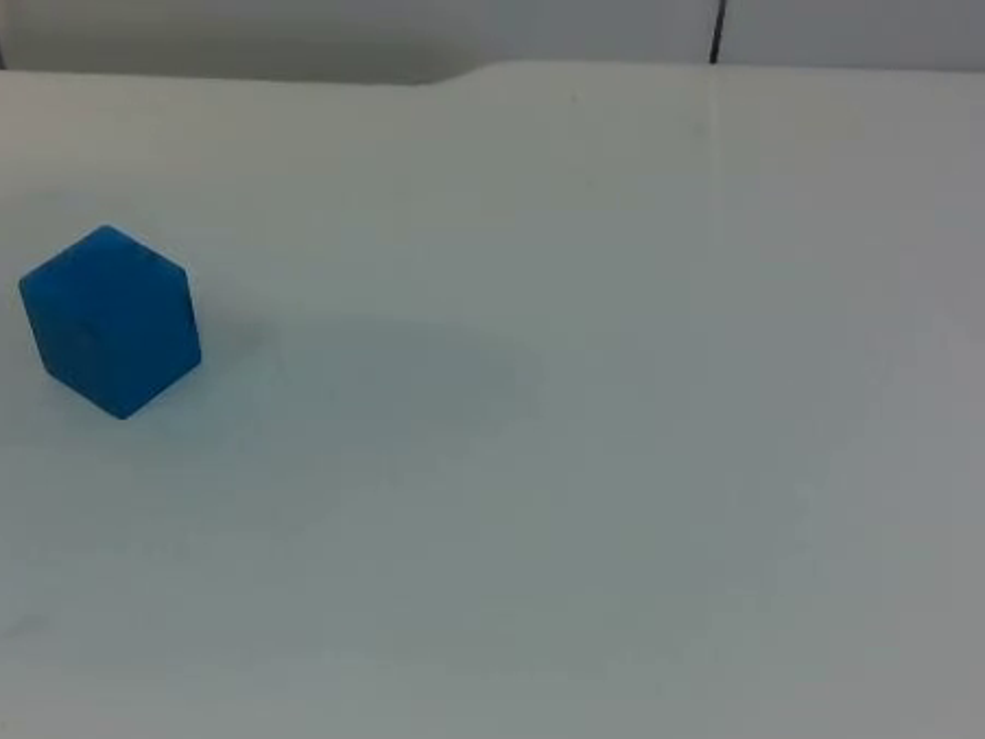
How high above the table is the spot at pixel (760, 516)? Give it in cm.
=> 0.0
